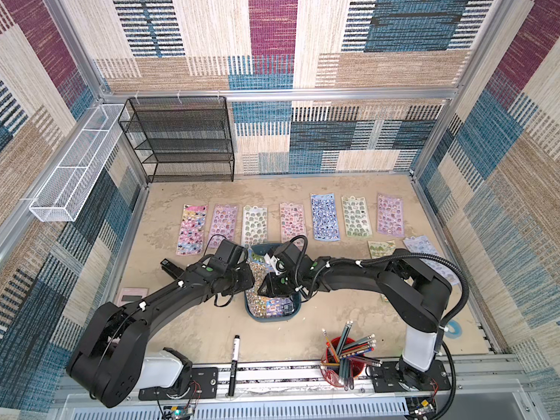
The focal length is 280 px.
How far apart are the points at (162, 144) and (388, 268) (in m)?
0.944
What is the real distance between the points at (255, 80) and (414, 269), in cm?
74.3
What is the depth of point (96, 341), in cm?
43.2
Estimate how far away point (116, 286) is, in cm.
95.1
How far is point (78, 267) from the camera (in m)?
0.841
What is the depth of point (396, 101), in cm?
101.4
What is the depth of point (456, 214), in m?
1.019
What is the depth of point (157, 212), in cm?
112.2
